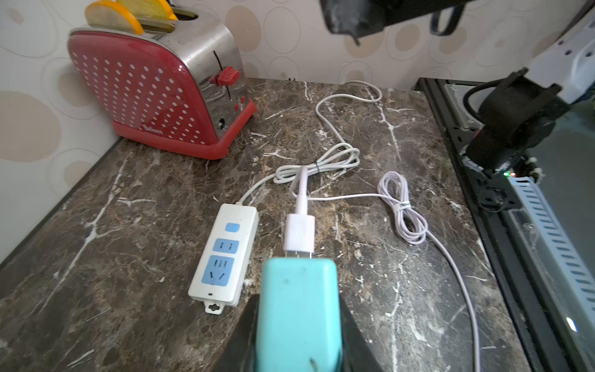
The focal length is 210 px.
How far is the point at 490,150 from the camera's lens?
349 mm

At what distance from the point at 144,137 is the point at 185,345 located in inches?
14.39

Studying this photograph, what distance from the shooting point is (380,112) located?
20.20 inches

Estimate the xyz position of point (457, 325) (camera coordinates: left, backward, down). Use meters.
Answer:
(-0.203, -0.260, 0.164)

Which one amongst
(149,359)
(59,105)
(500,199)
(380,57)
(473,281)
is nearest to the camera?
(149,359)

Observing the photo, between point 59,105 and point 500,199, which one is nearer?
point 500,199

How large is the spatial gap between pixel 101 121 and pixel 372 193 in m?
0.594

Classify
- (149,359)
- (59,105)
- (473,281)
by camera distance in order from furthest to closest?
(59,105)
(473,281)
(149,359)

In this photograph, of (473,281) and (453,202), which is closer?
(473,281)

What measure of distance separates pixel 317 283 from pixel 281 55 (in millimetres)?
686

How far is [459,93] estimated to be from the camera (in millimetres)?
557

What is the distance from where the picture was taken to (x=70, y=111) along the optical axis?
407mm

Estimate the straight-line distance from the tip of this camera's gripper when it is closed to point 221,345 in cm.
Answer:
22.1

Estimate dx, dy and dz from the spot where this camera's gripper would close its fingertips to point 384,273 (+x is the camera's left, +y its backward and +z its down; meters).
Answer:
(-0.127, -0.201, 0.067)

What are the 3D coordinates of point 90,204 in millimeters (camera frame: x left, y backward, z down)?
(363, -368, 31)

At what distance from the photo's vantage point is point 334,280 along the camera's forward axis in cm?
7.0

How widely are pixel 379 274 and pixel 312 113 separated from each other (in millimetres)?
368

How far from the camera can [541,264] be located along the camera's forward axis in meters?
0.297

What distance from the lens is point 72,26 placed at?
39.3 cm

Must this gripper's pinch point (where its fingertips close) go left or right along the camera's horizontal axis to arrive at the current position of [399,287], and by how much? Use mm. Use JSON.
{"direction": "right", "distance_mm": 143}

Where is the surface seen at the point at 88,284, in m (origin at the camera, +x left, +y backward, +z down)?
(0.289, -0.291, 0.129)

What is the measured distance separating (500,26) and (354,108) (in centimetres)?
39.6

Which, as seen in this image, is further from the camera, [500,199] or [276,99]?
[276,99]

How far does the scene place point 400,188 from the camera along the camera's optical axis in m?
0.354

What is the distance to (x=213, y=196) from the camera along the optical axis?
1.232ft

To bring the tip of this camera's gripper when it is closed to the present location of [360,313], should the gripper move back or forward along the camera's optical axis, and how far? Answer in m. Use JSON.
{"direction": "forward", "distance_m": 0.173}

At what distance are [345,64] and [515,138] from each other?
447 mm
